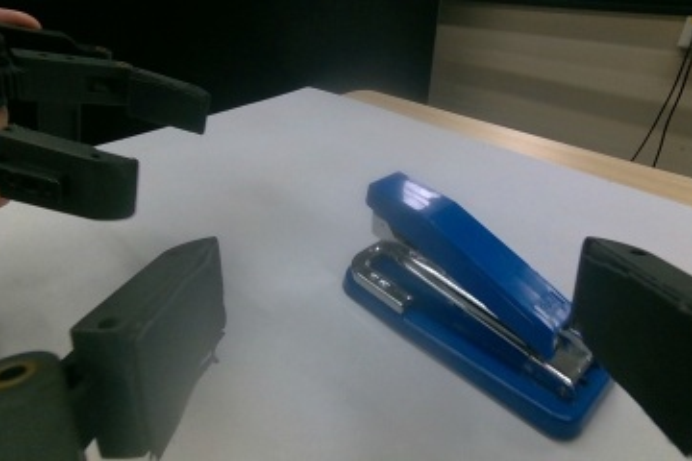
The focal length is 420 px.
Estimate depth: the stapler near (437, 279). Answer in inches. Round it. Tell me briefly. Looking through the camera, the stapler near (437, 279) is about 8 in away.
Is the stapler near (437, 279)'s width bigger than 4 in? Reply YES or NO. NO.
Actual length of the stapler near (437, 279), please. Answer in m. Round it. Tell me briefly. In real life, the stapler near (437, 279) is about 0.13 m long.
